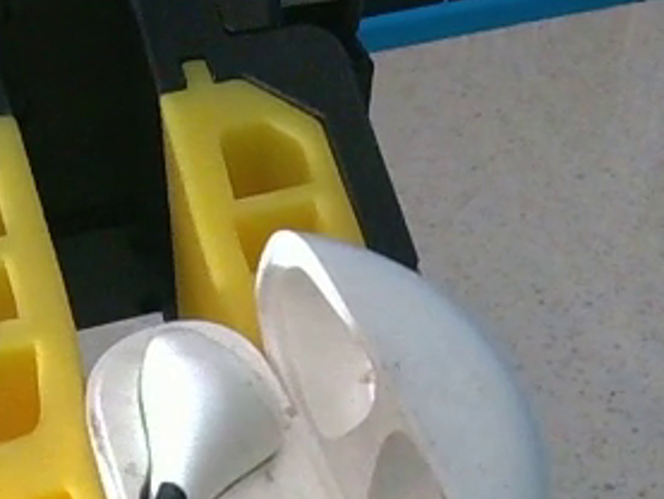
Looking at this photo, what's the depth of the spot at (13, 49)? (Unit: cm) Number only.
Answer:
13.3
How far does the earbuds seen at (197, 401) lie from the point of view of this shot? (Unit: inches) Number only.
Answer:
3.5
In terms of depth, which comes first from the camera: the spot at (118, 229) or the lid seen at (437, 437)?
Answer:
lid seen at (437, 437)
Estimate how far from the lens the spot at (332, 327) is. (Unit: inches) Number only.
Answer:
3.8
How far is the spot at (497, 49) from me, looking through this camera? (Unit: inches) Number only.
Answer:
30.8
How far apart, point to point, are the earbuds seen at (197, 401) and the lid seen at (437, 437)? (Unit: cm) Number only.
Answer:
2.3
